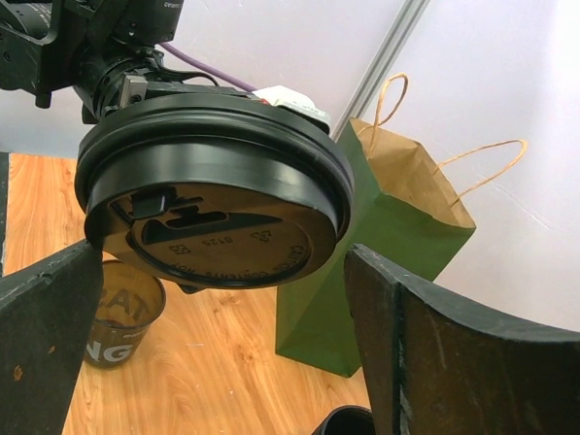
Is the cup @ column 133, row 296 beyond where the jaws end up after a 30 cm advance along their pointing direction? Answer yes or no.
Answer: no
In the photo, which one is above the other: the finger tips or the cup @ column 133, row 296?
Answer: the finger tips
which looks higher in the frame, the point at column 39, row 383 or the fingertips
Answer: the fingertips
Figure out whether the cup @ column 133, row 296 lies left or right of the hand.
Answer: left
